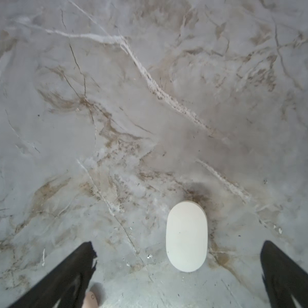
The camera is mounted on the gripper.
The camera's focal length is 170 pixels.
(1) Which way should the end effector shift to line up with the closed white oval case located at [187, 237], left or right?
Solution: Right.
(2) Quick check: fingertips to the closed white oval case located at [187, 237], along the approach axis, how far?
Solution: 53 mm.
